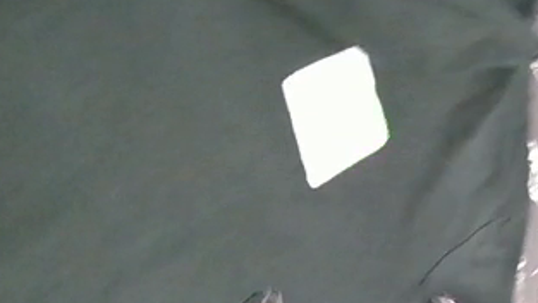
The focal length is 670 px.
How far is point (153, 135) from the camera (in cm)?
23.2
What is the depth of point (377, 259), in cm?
33.1
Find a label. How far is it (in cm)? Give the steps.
Position in the image: (337, 117)
Endpoints: (321, 59), (351, 165)
Size in pixels = √((351 - 321)² + (165 - 59)²) = 110 px
True size ≈ 5.0 cm
Distance from the camera = focal length × true size / size in pixels = 670 × 5.0 / 110 = 30.5 cm
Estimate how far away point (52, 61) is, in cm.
20.2
